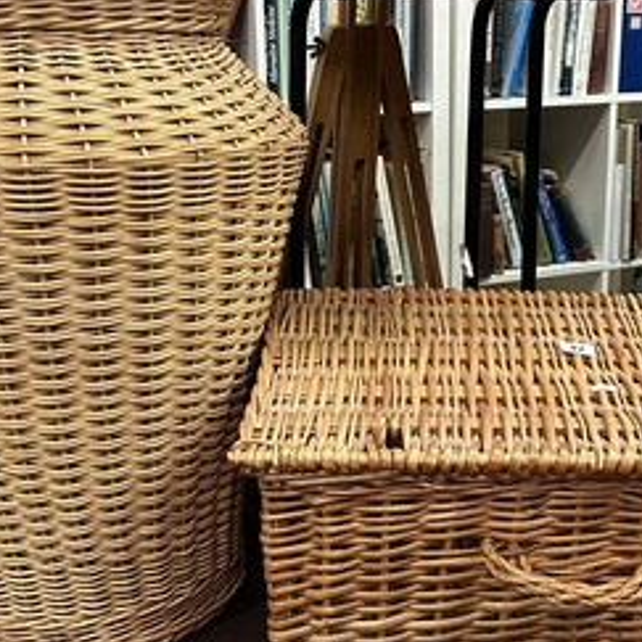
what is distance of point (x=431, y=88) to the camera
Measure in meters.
2.88 meters
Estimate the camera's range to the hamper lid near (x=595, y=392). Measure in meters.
1.49 meters
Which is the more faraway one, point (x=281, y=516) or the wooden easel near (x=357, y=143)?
the wooden easel near (x=357, y=143)
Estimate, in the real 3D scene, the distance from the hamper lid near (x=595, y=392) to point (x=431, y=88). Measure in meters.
1.45 meters
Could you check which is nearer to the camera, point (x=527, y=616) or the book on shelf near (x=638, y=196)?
point (x=527, y=616)
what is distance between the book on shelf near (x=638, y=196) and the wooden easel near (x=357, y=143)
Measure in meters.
1.31 meters
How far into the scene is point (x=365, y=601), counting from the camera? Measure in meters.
1.42 meters
